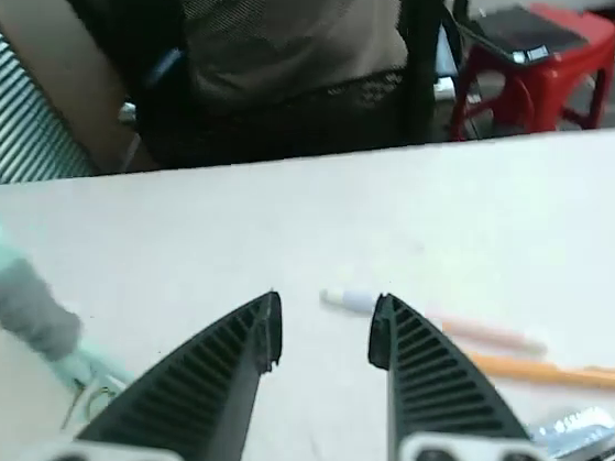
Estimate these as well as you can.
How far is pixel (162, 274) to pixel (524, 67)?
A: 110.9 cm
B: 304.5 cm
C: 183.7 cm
A

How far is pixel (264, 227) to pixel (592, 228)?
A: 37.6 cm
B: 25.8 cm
B

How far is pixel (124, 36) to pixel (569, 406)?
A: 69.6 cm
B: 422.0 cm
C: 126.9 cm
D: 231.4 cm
A

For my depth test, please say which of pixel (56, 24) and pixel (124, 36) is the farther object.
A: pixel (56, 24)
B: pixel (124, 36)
A

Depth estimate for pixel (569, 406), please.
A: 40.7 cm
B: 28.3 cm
B

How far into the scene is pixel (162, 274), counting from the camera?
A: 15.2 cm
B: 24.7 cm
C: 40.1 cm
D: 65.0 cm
C

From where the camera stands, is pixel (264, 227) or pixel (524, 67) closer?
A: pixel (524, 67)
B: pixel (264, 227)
B

